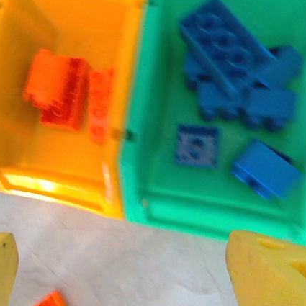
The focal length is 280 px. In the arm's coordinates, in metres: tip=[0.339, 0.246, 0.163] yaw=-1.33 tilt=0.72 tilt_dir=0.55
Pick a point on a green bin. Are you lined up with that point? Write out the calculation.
Green bin: at (213, 215)
Where the gripper would land, going straight down: (162, 222)
Error right in the image ~ 0.034 m
Error up in the image ~ 0.006 m
Image right, in the arm's axes = (cos(yaw), sin(yaw)) = (cos(-1.33), sin(-1.33)) = (0.238, -0.971)
Image up, in the arm's axes = (-sin(yaw), cos(yaw)) = (0.971, 0.238)
Move = error right * image right + error up * image up = 0.034 * (0.238, -0.971) + 0.006 * (0.971, 0.238) = (0.014, -0.032) m
Goal = tip + move = (0.339, 0.246) + (0.014, -0.032) = (0.353, 0.214) m
Length of the move = sqrt(0.014**2 + (-0.032)**2) = 0.035 m
Lined up (within 0.02 m)? 0.035 >= 0.02, so no
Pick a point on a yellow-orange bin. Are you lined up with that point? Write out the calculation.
Yellow-orange bin: at (55, 186)
Where the gripper would land, going straight down: (162, 222)
Error right in the image ~ -0.081 m
Error up in the image ~ 0.028 m
Image right, in the arm's axes = (cos(yaw), sin(yaw)) = (cos(-1.33), sin(-1.33)) = (0.238, -0.971)
Image up, in the arm's axes = (-sin(yaw), cos(yaw)) = (0.971, 0.238)
Move = error right * image right + error up * image up = -0.081 * (0.238, -0.971) + 0.028 * (0.971, 0.238) = (0.008, 0.085) m
Goal = tip + move = (0.339, 0.246) + (0.008, 0.085) = (0.347, 0.331) m
Length of the move = sqrt(0.008**2 + 0.085**2) = 0.085 m
Lined up (within 0.02 m)? 0.085 >= 0.02, so no
